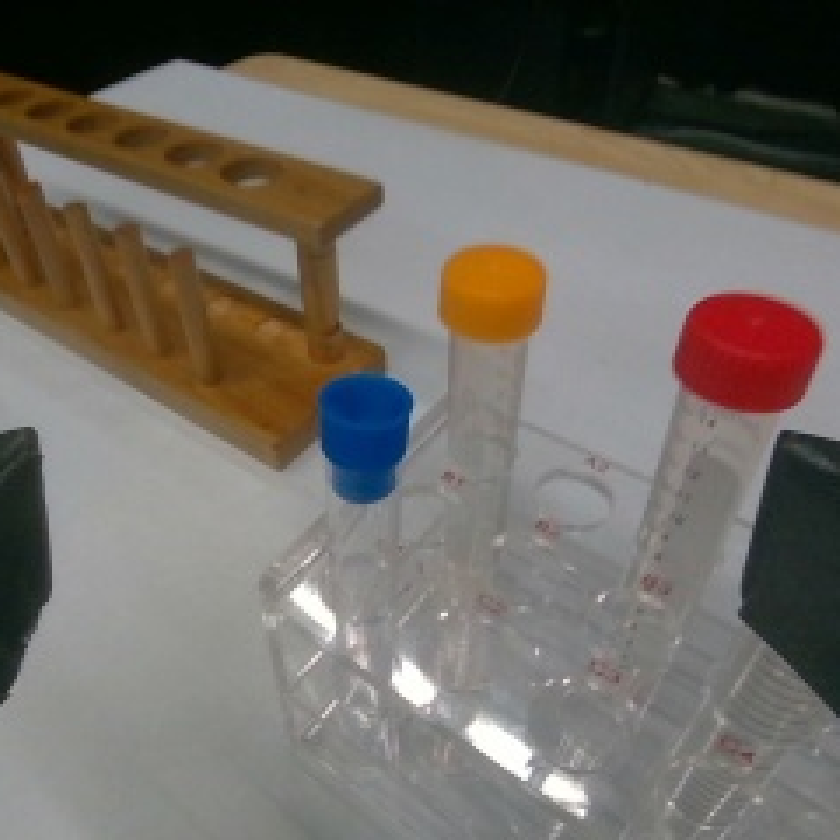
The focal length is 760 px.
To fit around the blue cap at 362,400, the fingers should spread 14mm.
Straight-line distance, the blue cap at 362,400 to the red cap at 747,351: 62mm.
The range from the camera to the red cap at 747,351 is 119mm.
